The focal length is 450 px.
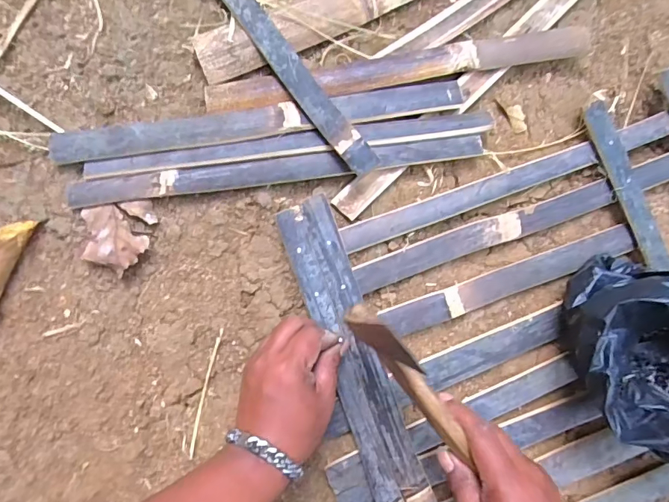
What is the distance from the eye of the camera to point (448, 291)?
44.6cm

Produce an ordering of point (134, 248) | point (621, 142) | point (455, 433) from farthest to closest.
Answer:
point (621, 142) > point (134, 248) > point (455, 433)

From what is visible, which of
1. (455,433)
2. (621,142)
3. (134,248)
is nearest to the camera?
(455,433)

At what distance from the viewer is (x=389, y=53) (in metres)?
0.462

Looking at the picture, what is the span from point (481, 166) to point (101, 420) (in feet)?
1.483

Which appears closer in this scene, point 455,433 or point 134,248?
point 455,433

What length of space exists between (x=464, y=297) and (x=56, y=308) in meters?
0.392

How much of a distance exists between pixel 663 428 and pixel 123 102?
59.7cm

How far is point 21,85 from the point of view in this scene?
0.432 metres

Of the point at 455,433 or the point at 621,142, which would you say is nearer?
the point at 455,433

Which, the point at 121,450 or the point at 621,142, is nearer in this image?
the point at 121,450

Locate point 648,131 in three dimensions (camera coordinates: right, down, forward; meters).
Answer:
(0.335, -0.127, 0.478)

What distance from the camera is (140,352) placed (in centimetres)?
43.1

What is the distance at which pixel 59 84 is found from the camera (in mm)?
438

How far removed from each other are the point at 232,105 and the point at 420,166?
19.8 centimetres

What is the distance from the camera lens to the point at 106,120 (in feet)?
1.449

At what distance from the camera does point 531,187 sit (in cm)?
47.4

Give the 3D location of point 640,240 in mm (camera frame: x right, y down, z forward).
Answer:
(313, -10, 458)

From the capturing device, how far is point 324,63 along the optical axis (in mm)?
464

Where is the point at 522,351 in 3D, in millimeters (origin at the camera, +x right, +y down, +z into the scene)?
(191, 102, 454)

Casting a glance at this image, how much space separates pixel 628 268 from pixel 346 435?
320mm

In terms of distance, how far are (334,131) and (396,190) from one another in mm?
89

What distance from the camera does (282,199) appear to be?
45.1 centimetres
